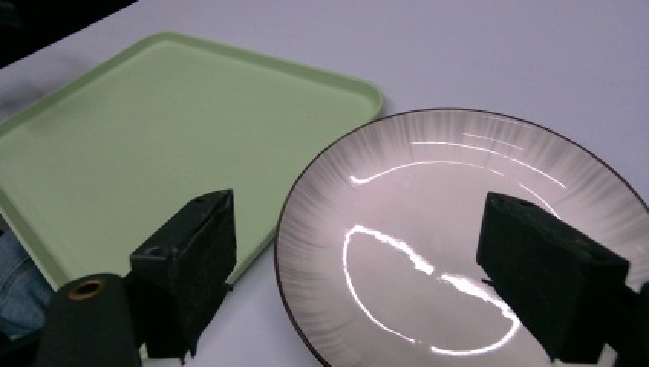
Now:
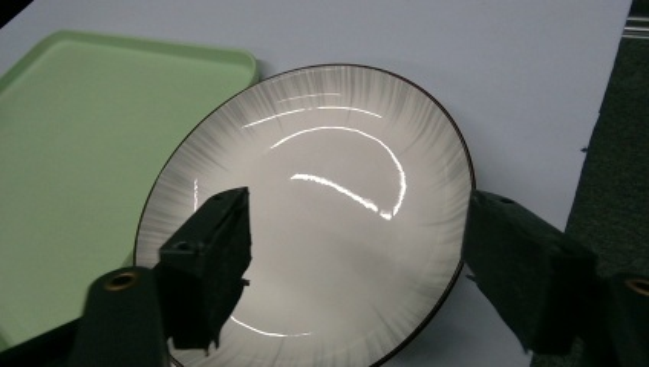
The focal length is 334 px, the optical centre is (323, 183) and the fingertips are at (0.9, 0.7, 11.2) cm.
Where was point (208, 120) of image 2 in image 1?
[347, 138]
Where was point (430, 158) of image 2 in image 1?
[593, 215]
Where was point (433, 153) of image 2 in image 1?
[597, 211]
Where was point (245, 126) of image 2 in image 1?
[377, 149]
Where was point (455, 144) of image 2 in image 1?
[633, 207]
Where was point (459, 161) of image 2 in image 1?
[642, 224]
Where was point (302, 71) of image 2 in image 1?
[447, 110]
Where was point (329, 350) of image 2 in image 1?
out of view
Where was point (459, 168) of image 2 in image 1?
[641, 232]
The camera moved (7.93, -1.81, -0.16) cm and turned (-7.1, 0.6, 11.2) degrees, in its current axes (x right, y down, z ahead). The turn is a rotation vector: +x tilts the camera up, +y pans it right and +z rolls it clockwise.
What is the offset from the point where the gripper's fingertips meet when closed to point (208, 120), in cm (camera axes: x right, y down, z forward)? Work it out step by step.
Match in image 1: (347, 138)
Lens distortion: small
Corrected for the turn = (347, 138) rotated by (7.1, -0.6, -11.2) degrees = (331, 92)
Disparity in x = 331 - 208 = 123 px
Pixels from centre = 331 - 323 = 8 px
Depth = (focal length · move right - pixels from centre · move ahead) / disparity = (334 · 7.93 - 8 · (-0.16)) / 123 = (2648.62 - (-1.28)) / 123 = 2649.9 / 123 = 21.5 cm
Right of the camera = (x - centre x) · depth / focal length = (208 - 323) · 21.5 / 334 = -7.4 cm
Down from the camera = (y - centre y) · depth / focal length = (120 - 183) · 21.5 / 334 = -4.1 cm
Offset = (right, down, depth) - fingertips = (-7.4, -4.1, 21.5) - (0.9, 0.7, 11.2) = (-8.3, -4.8, 10.3) cm
Would the fingertips close on that exact spot? no
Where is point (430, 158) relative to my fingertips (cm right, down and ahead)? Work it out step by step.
Match in image 1: (593, 215)
Lens distortion: small
Corrected for the turn = (593, 215) rotated by (7.1, -0.6, -11.2) degrees = (586, 121)
Disparity in x = 586 - 430 = 156 px
Pixels from centre = 586 - 323 = 263 px
Depth = (focal length · move right - pixels from centre · move ahead) / disparity = (334 · 7.93 - 263 · (-0.16)) / 156 = (2648.62 - (-42.08)) / 156 = 2690.7 / 156 = 17.2 cm
Right of the camera = (x - centre x) · depth / focal length = (430 - 323) · 17.2 / 334 = 5.5 cm
Down from the camera = (y - centre y) · depth / focal length = (158 - 183) · 17.2 / 334 = -1.3 cm
Offset = (right, down, depth) - fingertips = (5.5, -1.3, 17.2) - (0.9, 0.7, 11.2) = (4.6, -2.0, 6.0) cm
Would the fingertips close on that exact spot? no
